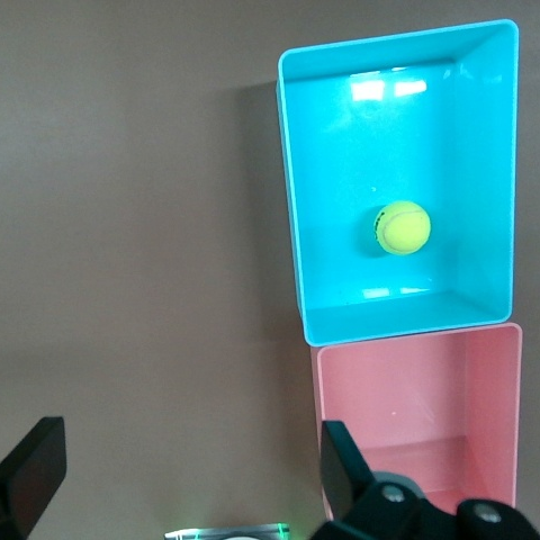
Relative to the camera, the blue bin at [404, 117] sits at a depth of 54.2 cm.
To grasp the yellow-green tennis ball at [401, 222], the gripper must open about 6.3 cm.
A straight line from the yellow-green tennis ball at [401, 222] to the blue bin at [404, 117] would be 13.7 cm long.
